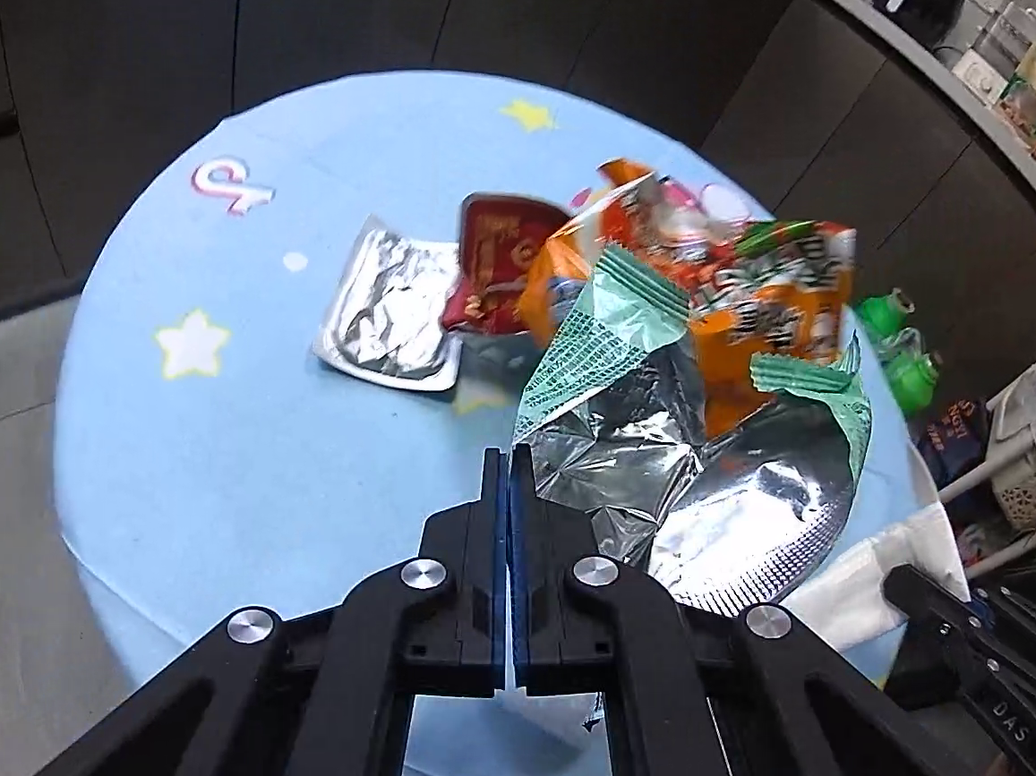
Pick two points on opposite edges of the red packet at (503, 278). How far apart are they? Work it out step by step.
True size ≈ 6.8 cm
Edge pixels: (494, 334), (518, 194)
Apparent size = √((518 − 494)² + (334 − 194)²) = 142 px
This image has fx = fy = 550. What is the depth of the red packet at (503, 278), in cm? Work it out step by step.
Depth = focal length × true size ÷ apparent size = 550 × 6.8 ÷ 142 = 26.3 cm
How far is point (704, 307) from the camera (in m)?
0.196
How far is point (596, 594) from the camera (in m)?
0.073
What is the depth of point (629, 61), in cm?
109.5
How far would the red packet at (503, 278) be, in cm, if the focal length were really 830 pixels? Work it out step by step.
Depth = focal length × true size ÷ apparent size = 830 × 6.8 ÷ 142 = 39.7 cm
